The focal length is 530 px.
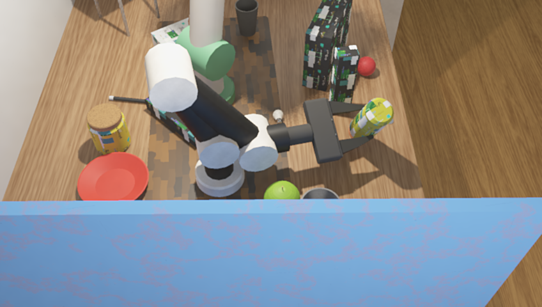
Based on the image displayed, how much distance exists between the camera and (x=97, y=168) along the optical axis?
1208 millimetres

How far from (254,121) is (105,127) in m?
0.335

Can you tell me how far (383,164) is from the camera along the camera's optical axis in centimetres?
123.3

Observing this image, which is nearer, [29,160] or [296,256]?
[296,256]

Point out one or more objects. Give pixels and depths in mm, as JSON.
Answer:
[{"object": "cup", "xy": [247, 16], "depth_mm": 1451}, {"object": "pen", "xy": [126, 99], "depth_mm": 1346}, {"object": "box", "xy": [325, 41], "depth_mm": 1258}]

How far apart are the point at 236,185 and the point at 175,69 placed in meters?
0.346

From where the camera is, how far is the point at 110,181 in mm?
1196

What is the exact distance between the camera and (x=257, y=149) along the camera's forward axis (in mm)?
1077

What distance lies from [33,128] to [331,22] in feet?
2.512

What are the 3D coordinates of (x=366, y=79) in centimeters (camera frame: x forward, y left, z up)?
(140.9, -25.2, 19.5)

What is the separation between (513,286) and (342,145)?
44.81 inches

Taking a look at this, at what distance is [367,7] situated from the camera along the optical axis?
1.603 m

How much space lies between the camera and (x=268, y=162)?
1.120 meters

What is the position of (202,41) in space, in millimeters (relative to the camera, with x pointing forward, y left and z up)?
(1187, 151, 248)

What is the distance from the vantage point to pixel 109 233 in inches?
27.04

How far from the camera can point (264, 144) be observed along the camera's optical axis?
1.078m

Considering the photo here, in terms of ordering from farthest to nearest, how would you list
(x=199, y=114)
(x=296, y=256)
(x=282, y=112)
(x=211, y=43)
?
(x=282, y=112), (x=211, y=43), (x=199, y=114), (x=296, y=256)
